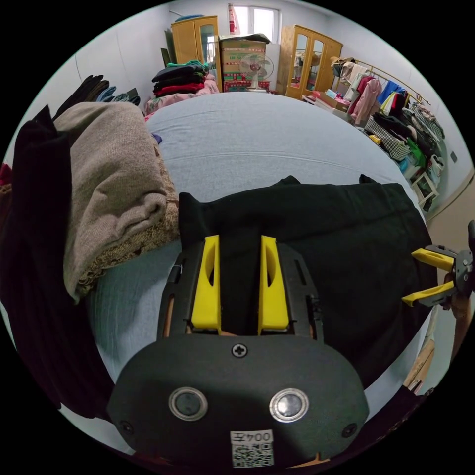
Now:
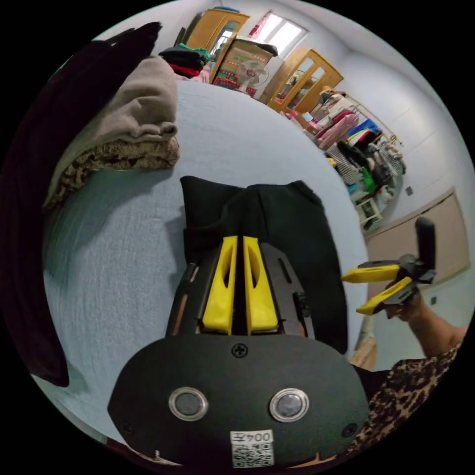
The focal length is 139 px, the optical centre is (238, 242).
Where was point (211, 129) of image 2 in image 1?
[226, 156]
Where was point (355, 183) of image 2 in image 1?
[404, 158]
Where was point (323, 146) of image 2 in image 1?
[359, 122]
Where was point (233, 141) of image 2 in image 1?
[258, 162]
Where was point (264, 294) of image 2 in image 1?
moved
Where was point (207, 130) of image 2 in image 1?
[222, 158]
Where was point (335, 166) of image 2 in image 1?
[380, 143]
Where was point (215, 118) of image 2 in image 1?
[229, 137]
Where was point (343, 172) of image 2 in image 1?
[390, 148]
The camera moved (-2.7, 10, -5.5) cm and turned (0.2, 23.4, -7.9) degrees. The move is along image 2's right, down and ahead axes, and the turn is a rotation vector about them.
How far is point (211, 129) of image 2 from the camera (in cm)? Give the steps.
Match in image 1: (226, 156)
Lens distortion: too large to triangulate
Depth ~ 27.4 cm
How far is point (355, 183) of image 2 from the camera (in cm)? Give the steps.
Match in image 1: (404, 158)
Lens distortion: too large to triangulate
Depth ~ 121.9 cm
